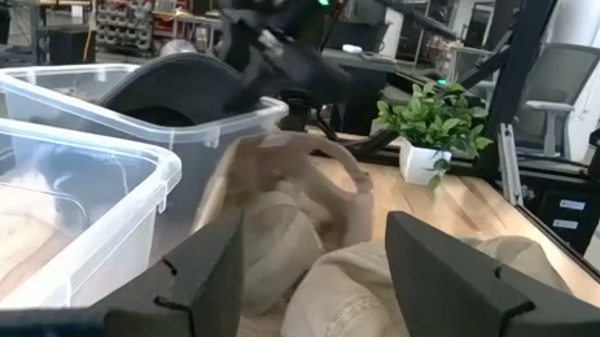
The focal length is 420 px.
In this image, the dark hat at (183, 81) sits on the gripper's left.
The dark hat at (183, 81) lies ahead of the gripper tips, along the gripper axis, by 13.0 in.
